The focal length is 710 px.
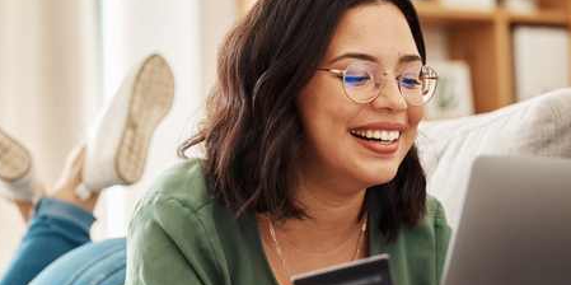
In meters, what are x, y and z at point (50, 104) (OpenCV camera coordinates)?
(-0.85, -0.14, 2.56)

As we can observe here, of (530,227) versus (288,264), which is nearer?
(530,227)

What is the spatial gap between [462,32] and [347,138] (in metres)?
1.91

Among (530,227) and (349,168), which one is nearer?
(530,227)

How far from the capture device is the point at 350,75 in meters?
0.94

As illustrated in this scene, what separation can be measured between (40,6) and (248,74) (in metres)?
1.79

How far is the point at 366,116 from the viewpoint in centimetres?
95

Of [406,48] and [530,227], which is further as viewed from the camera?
[406,48]

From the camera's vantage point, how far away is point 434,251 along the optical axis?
110cm

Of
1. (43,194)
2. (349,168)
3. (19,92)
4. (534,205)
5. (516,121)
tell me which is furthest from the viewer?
(19,92)

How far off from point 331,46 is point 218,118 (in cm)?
21

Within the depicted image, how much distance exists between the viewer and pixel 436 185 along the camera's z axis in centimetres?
132

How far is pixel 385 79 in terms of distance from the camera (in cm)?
95

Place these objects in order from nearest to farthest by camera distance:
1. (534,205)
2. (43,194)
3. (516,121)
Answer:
(534,205) < (516,121) < (43,194)

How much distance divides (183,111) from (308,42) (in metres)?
1.50

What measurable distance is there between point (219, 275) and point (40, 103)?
1806 millimetres

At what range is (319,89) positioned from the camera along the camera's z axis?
964mm

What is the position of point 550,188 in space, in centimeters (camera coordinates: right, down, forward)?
(21, 4, 56)

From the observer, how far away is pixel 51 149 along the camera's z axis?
2550mm

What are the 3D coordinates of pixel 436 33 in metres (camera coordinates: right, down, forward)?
(0.59, -0.42, 2.76)

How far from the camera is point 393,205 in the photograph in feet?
3.61

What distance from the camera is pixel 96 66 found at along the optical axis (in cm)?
261

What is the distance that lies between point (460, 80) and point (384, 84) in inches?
66.5
